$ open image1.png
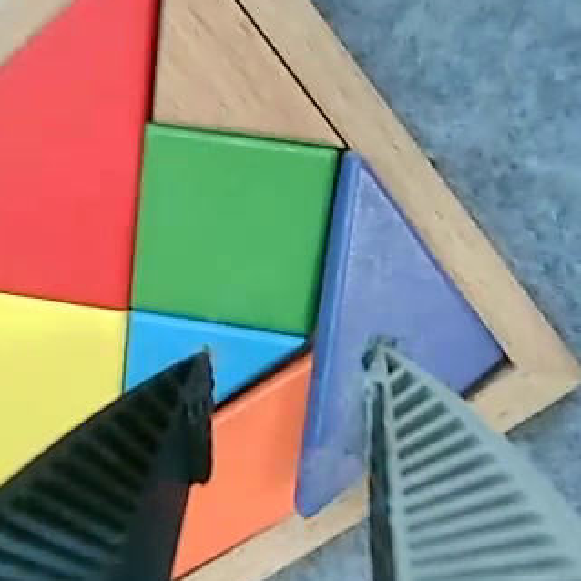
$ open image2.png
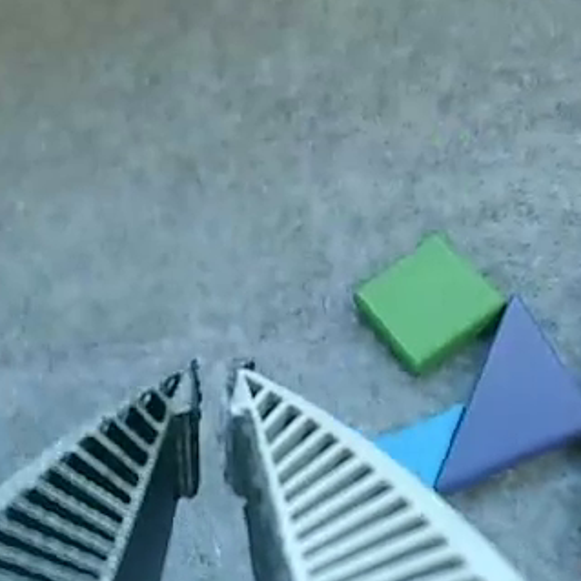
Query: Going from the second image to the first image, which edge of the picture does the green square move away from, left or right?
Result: Right.
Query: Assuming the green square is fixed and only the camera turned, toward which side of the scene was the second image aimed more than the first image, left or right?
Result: Left.
